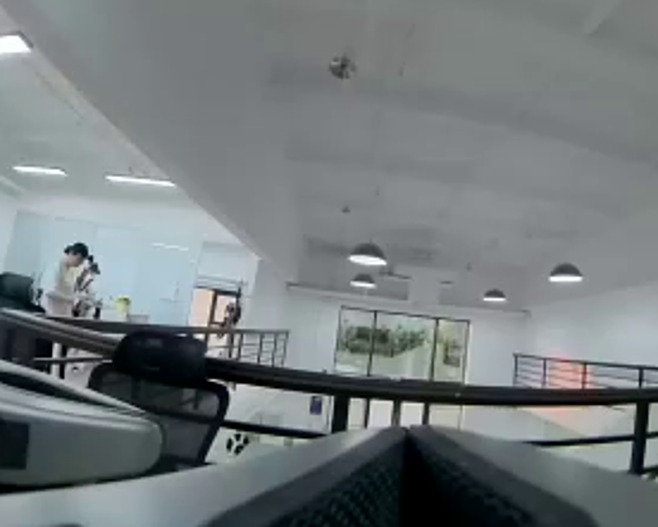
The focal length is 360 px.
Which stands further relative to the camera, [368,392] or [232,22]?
[232,22]

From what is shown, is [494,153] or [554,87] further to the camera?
[494,153]

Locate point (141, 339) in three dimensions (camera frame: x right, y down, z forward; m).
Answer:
(-0.667, 0.266, 1.245)

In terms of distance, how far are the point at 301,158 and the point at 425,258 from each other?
377.1 cm

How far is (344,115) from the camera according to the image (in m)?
4.056

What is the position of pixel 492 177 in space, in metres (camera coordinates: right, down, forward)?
(2.270, -1.228, 4.637)

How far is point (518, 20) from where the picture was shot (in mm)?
2190

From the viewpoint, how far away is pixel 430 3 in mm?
2288

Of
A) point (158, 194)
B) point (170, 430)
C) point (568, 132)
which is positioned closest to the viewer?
point (170, 430)

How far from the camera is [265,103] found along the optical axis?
3972 mm

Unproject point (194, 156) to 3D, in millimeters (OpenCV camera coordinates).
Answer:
(-1164, -898, 3015)

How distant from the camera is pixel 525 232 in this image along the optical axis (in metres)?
6.032

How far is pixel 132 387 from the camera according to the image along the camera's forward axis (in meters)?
1.191

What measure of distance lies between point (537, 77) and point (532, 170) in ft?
5.786

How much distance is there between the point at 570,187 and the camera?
4306 millimetres

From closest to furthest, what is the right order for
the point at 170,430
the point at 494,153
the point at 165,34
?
1. the point at 170,430
2. the point at 165,34
3. the point at 494,153

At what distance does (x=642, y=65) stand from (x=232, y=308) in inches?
247.79

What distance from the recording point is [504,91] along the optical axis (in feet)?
9.940

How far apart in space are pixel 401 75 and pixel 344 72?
1.220 m

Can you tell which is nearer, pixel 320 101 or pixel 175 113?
pixel 175 113

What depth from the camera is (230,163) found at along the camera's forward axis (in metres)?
3.710

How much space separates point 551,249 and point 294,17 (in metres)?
6.454

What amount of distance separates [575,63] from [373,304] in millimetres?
6305
